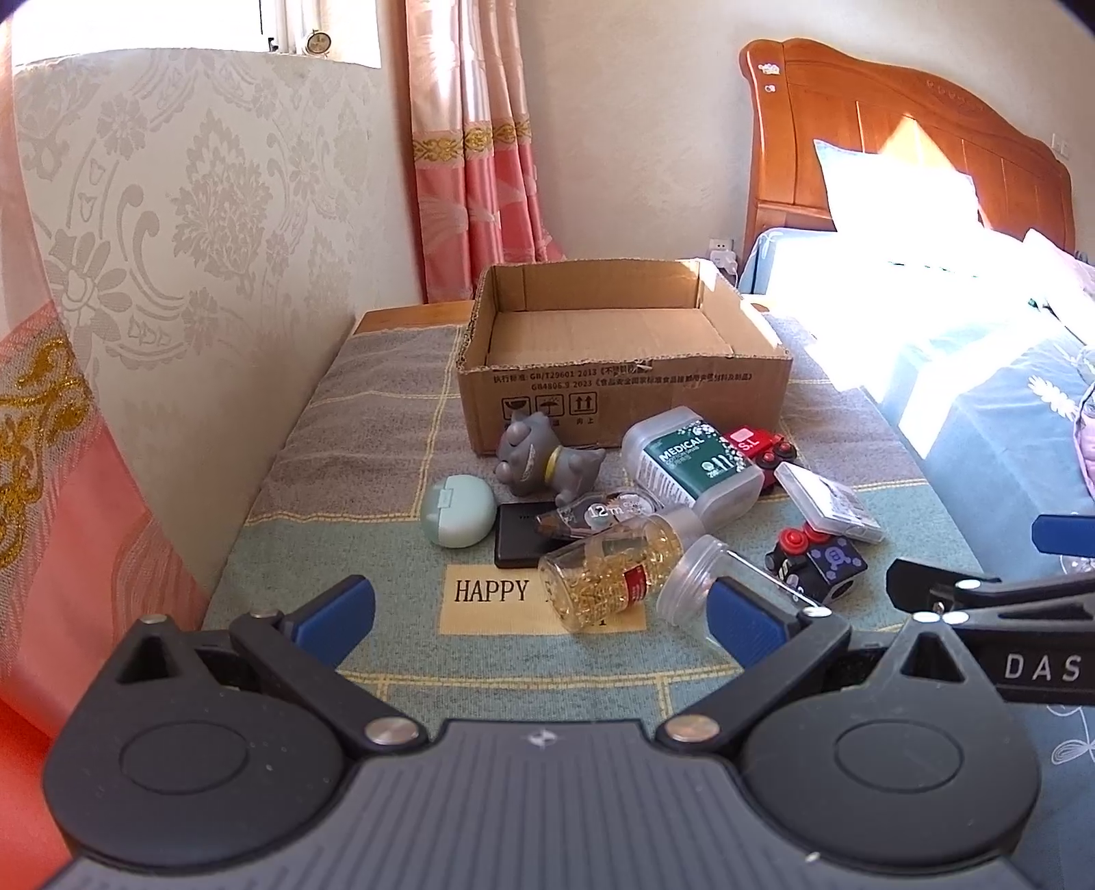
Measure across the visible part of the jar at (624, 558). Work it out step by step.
Real size ≈ 4.5 cm
Opposite edges: (610, 527), (643, 600)
Size in the image = sqrt((643 - 610)^2 + (600 - 527)^2) = 80 px
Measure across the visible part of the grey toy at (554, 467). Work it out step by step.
Real size ≈ 7.1 cm
Opposite edges: (501, 439), (591, 487)
Size in the image = sqrt((591 - 501)^2 + (487 - 439)^2) = 102 px
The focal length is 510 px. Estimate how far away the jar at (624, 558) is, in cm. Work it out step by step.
Depth = focal length * real size / size in the image = 510 * 4.5 / 80 = 28.7 cm
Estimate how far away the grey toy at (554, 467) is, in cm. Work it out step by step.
Depth = focal length * real size / size in the image = 510 * 7.1 / 102 = 35.5 cm
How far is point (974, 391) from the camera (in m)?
0.633
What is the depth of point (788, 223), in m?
1.282
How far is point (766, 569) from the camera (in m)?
0.300
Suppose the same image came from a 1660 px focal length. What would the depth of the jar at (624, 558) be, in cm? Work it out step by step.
Depth = focal length * real size / size in the image = 1660 * 4.5 / 80 = 93.4 cm
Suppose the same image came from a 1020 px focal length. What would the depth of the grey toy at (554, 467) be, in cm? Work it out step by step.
Depth = focal length * real size / size in the image = 1020 * 7.1 / 102 = 71.0 cm
